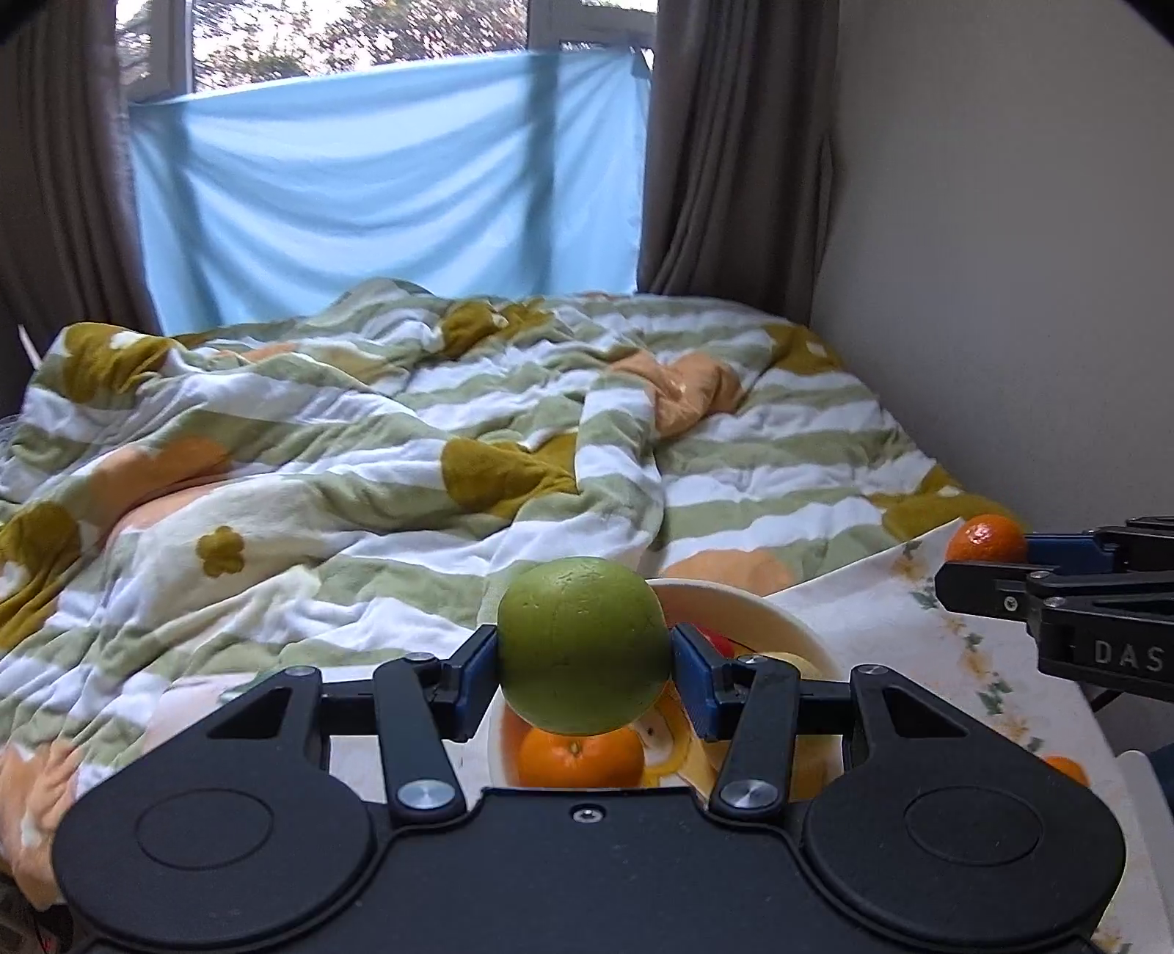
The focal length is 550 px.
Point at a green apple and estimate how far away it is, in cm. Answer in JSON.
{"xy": [585, 657], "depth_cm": 12.3}
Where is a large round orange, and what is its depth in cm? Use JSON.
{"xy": [609, 759], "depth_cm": 22.0}
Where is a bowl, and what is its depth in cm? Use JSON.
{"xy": [743, 617], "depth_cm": 30.8}
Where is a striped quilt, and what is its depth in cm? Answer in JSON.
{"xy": [332, 488], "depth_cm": 61.2}
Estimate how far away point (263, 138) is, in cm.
88.2
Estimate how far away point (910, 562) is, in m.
0.379
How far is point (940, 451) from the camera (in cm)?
91.1
